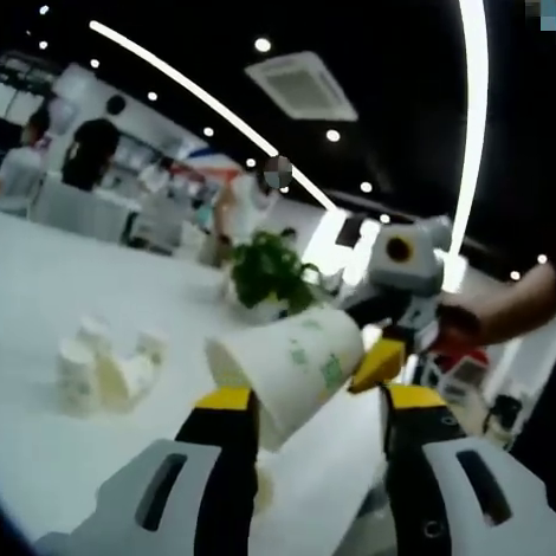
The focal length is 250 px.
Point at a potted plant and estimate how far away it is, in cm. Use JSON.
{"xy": [267, 272], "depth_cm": 76.8}
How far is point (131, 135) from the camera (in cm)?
318.4
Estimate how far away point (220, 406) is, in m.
0.088
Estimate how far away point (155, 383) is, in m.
0.325
